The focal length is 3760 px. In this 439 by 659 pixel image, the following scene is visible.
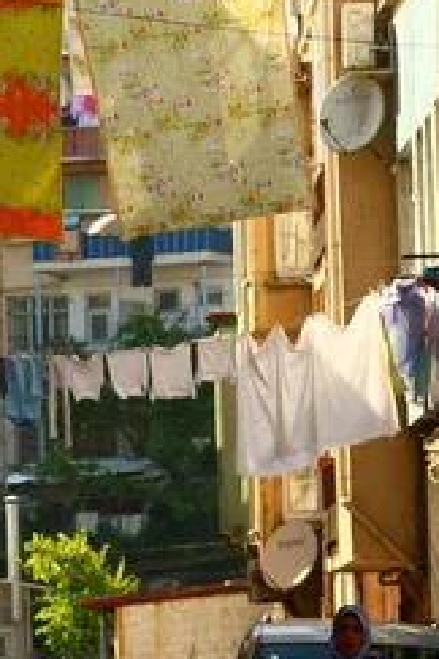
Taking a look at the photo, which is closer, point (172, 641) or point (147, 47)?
point (147, 47)

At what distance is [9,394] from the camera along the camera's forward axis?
2383 inches

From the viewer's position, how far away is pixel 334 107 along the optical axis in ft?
135

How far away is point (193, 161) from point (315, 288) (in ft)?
76.5

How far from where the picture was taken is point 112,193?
32.3m

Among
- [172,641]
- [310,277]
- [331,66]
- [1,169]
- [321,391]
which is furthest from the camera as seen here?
[172,641]

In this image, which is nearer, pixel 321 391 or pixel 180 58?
pixel 180 58

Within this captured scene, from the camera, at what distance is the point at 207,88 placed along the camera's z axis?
32.2 m

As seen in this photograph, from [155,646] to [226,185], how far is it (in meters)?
45.9

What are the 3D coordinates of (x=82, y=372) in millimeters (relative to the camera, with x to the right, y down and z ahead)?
(-1918, 607, 52744)

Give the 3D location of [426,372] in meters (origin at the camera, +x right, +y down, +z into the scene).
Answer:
(1.86, 0.39, 33.82)

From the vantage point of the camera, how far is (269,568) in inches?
1960

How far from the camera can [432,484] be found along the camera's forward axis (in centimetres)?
4047

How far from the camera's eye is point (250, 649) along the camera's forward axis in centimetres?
2719

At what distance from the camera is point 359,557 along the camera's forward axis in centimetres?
4204

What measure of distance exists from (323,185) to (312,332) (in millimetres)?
11539

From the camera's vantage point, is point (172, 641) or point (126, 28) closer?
point (126, 28)

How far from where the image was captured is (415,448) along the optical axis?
139ft

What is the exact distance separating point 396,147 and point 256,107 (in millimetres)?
9850

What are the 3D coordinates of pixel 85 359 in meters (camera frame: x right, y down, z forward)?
(-1.89, 0.42, 53.02)

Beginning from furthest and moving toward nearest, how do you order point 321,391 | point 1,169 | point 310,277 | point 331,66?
point 310,277
point 331,66
point 321,391
point 1,169

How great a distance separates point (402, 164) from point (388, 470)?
3.48 metres

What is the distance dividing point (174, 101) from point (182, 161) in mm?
524
